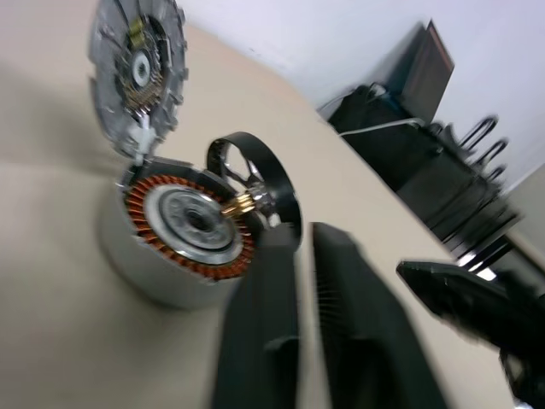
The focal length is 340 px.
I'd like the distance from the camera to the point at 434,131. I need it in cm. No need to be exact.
86 centimetres
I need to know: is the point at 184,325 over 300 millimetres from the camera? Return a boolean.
false
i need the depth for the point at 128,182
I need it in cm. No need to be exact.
17 centimetres
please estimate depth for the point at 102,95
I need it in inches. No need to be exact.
6 inches
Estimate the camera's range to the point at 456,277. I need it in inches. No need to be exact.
7 inches
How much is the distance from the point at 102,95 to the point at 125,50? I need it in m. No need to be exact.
0.02 metres
